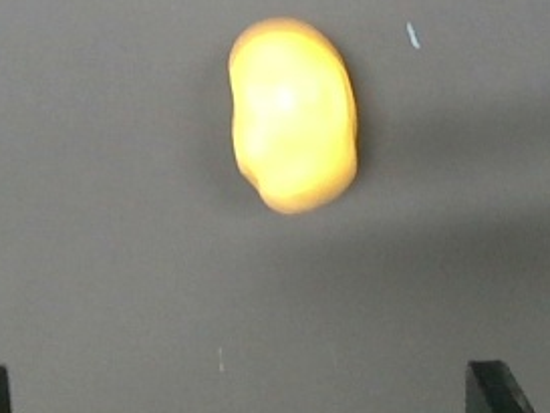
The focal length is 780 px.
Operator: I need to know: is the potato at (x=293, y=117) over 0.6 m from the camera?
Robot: no
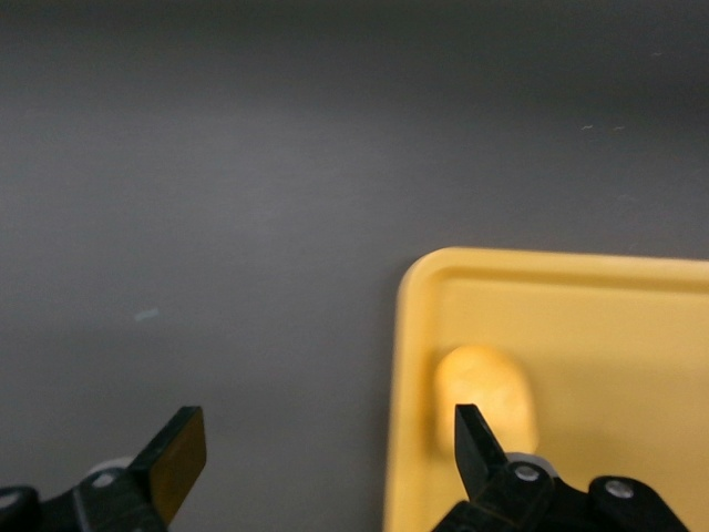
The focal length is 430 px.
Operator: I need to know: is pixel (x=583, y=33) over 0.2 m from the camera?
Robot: yes
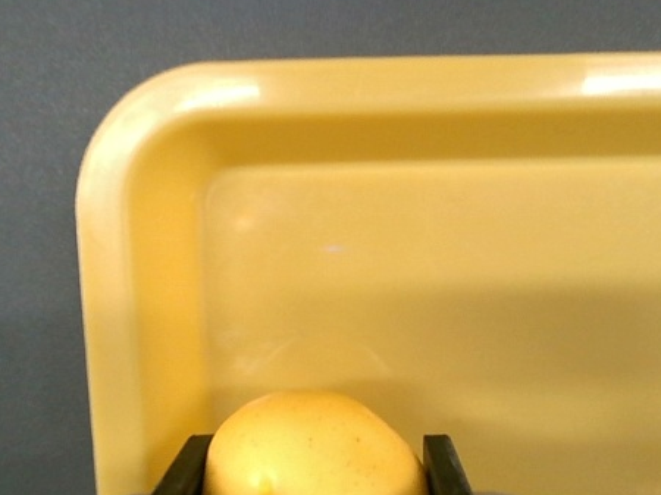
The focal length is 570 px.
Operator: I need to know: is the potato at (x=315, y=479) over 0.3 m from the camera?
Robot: no
